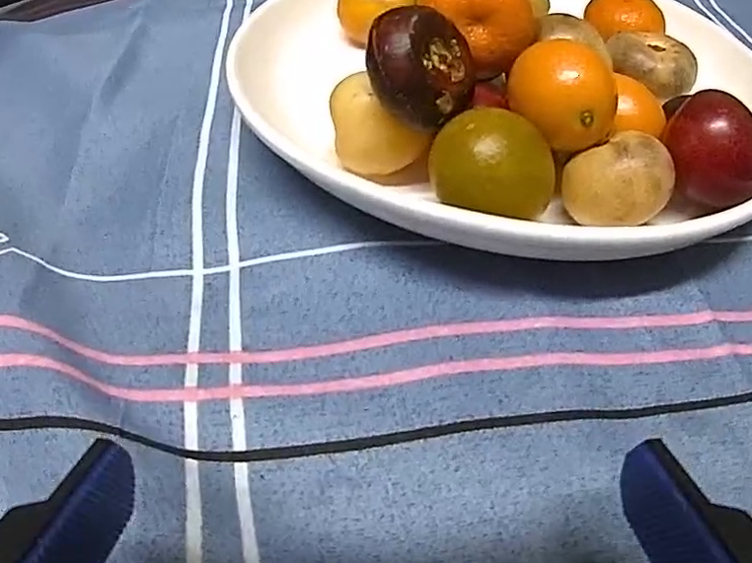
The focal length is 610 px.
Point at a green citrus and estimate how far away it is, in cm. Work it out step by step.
Location: (491, 161)
Edge pixels: (431, 147), (556, 175)
Size in the image = sqrt((556 - 431)^2 + (175 - 147)^2) = 128 px
True size: about 3.8 cm
Depth = focal length * true size / size in the image = 610 * 3.8 / 128 = 18.1 cm
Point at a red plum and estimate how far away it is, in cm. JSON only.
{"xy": [716, 146], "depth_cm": 17.2}
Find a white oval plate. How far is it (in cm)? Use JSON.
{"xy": [277, 80], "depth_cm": 25.4}
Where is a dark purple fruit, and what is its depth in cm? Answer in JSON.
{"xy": [420, 67], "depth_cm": 17.6}
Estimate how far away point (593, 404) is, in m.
0.163
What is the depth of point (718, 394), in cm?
16.3
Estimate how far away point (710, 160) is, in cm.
17.4
